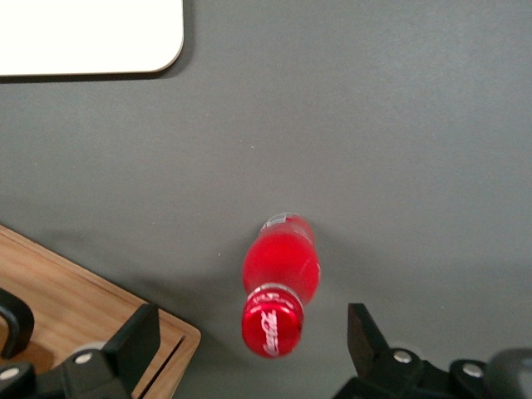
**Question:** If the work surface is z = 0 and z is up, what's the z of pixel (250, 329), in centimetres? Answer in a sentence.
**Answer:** It's 17.2 cm up.

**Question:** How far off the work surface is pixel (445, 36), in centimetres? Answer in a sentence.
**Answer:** It's 0.0 cm up.

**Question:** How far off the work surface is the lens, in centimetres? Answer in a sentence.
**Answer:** The camera is at 31.8 cm.

